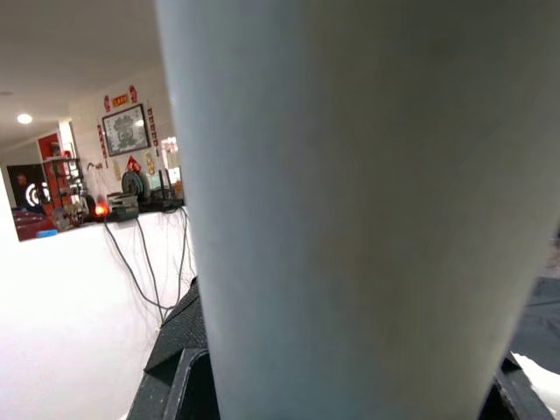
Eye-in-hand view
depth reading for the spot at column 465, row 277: 4.8cm
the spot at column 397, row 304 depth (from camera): 4.9cm
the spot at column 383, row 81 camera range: 4.1cm
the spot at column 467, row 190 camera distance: 4.5cm
